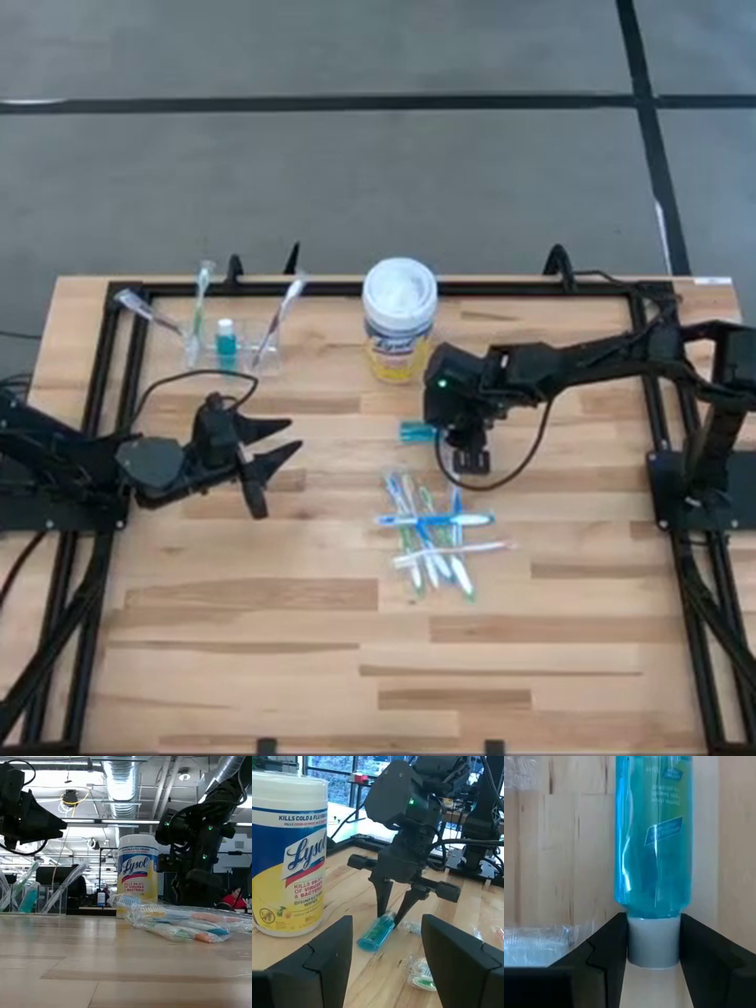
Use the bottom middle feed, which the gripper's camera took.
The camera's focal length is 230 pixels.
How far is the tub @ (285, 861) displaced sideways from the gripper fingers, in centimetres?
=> From here, 11.0cm left.
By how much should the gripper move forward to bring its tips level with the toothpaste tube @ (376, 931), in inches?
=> 7.6in or so.
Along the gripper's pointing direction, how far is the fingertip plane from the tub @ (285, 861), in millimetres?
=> About 167mm, forward only.
